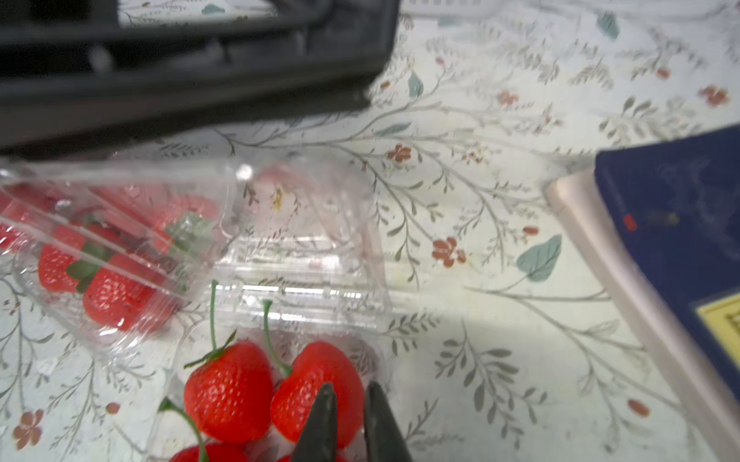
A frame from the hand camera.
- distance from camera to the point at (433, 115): 23.6 centimetres.
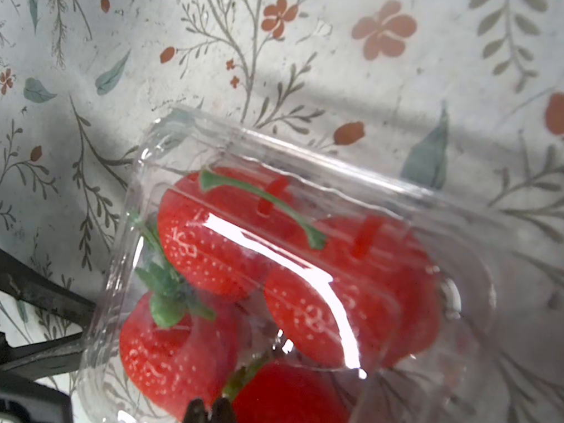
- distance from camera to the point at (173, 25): 15.0 centimetres.
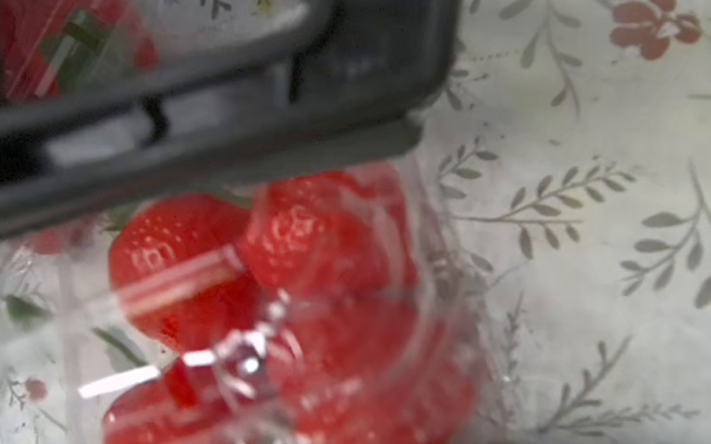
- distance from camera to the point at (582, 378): 11.6 centimetres.
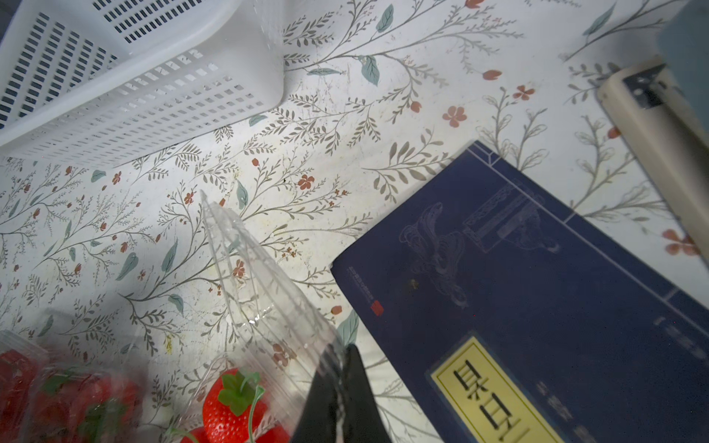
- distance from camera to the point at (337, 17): 26.2 centimetres.
